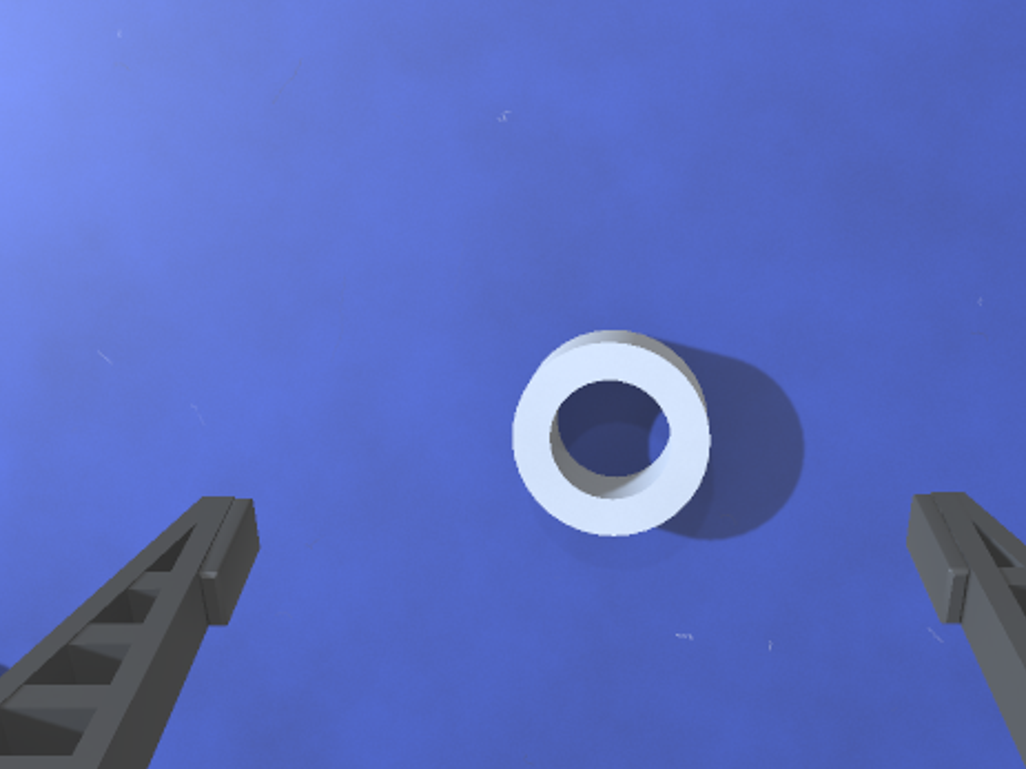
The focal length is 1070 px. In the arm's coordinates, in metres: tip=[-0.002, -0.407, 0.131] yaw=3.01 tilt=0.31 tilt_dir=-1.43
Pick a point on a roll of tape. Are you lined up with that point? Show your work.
Roll of tape: at (594, 490)
Where the gripper would land: (631, 314)
Offset right in the image ≈ -0.009 m
Offset up in the image ≈ -0.045 m
Image right, in the arm's axes = (cos(yaw), sin(yaw)) = (cos(3.01), sin(3.01)) = (-0.991, 0.131)
Image up, in the arm's axes = (-sin(yaw), cos(yaw)) = (-0.131, -0.991)
Move = offset right × image right + offset up × image up = -0.009 × (-0.991, 0.131) + (-0.045) × (-0.131, -0.991) = (0.015, 0.043) m
New position = tip + move = (-0.002, -0.407) + (0.015, 0.043) = (0.013, -0.364) m
Length of the move = √(0.015² + 0.043²) = 0.046 m
Lined up (within 0.02 m)? 0.046 ≥ 0.02, so no
